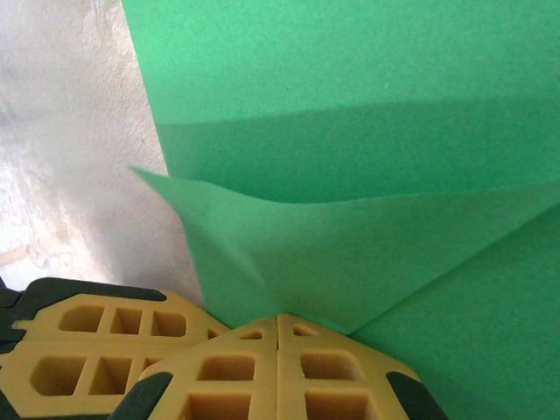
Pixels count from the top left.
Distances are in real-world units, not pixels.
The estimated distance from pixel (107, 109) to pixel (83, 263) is 111 millimetres.
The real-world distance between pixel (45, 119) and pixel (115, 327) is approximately 104 millimetres.
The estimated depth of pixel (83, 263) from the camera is 188 millimetres.
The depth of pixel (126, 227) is 135 millimetres.
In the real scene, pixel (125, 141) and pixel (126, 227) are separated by 39 millimetres, point to point.
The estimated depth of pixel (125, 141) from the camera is 111 millimetres.
